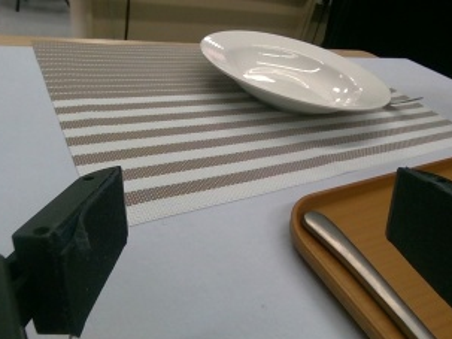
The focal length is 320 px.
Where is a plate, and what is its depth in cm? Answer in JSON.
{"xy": [296, 70], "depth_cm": 41.8}
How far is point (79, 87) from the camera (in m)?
0.291
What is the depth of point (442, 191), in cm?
8.0
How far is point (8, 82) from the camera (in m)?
0.271
